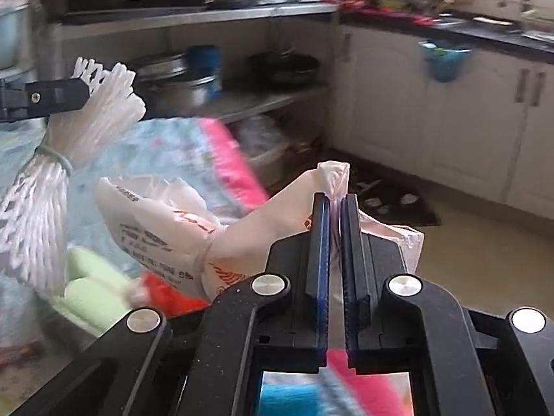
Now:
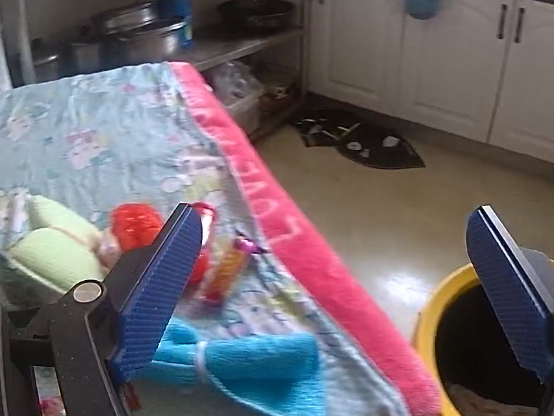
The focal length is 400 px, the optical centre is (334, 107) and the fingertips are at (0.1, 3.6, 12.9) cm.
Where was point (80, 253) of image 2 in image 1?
[116, 301]
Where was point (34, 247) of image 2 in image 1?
[77, 294]
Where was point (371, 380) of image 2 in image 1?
out of view
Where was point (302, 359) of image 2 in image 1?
[305, 406]
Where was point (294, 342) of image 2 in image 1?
[300, 392]
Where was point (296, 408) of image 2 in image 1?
out of view
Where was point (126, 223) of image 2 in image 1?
[157, 279]
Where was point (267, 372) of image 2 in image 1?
[274, 414]
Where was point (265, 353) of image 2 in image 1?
[274, 400]
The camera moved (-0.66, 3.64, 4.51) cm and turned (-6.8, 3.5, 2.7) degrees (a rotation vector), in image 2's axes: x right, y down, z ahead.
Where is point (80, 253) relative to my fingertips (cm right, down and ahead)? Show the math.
Same point in image 1: (116, 301)
Lens distortion: too large to triangulate
Depth by eye: about 25.9 cm
Right of the camera: about -20.5 cm
Down from the camera: about 11.8 cm
From the fingertips = (right, down, depth) - fingertips = (-20.5, 11.8, 25.9) - (0.1, 3.6, 12.9) = (-20.6, 8.2, 13.0) cm
If I closed now, would that point be between the fingertips? no
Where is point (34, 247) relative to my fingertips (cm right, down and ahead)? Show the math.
Same point in image 1: (77, 294)
Lens distortion: too large to triangulate
Depth by eye: about 22.3 cm
Right of the camera: about -22.6 cm
Down from the camera: about 10.6 cm
From the fingertips = (right, down, depth) - fingertips = (-22.6, 10.6, 22.3) - (0.1, 3.6, 12.9) = (-22.7, 7.0, 9.4) cm
If I closed now, would that point be between the fingertips? no
